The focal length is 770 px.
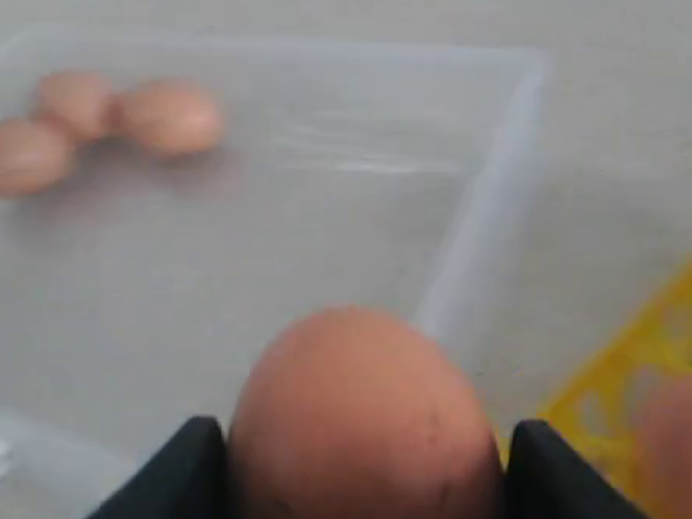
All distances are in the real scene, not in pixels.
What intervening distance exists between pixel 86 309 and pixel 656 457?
10.54 inches

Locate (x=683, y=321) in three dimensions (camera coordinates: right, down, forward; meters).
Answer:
(0.109, 0.020, 0.246)

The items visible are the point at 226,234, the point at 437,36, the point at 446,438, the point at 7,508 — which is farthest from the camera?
the point at 437,36

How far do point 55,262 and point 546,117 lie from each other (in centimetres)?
26.1

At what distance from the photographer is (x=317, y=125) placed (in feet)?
1.413

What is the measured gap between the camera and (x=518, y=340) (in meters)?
0.296

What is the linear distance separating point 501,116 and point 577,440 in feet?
0.720

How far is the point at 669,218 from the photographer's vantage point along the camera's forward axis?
0.323 m

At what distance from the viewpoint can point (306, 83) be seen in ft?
1.409

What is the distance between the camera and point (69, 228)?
41.7 cm

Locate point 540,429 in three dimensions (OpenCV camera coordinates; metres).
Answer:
(0.028, 0.025, 0.111)

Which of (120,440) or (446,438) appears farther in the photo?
(120,440)

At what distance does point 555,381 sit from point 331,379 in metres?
0.193

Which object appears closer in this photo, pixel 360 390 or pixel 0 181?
pixel 360 390

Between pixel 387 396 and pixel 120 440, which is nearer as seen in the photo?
pixel 387 396

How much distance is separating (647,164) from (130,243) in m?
0.255

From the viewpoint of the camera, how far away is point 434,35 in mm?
474

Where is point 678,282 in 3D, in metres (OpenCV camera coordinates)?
(0.115, 0.008, 0.263)

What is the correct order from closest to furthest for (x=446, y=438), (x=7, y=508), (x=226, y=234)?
(x=446, y=438), (x=7, y=508), (x=226, y=234)

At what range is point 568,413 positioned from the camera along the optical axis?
23.1 cm

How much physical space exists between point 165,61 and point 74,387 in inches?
7.53

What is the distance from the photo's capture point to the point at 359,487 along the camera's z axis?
3.87 inches

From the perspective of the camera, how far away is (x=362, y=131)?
0.417 meters
